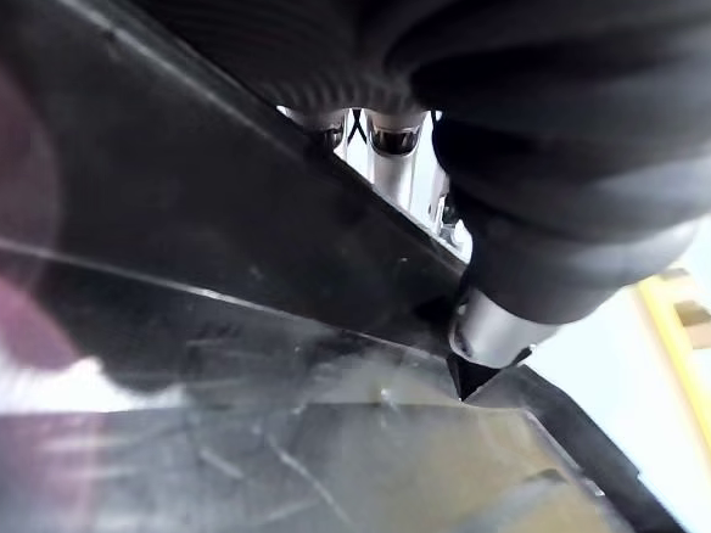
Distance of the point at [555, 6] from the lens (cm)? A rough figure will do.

Approx. 4cm

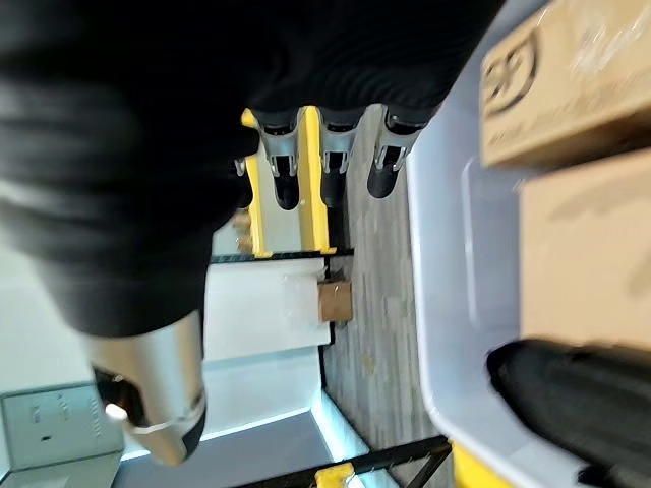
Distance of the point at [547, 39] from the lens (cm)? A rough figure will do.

Approx. 31cm

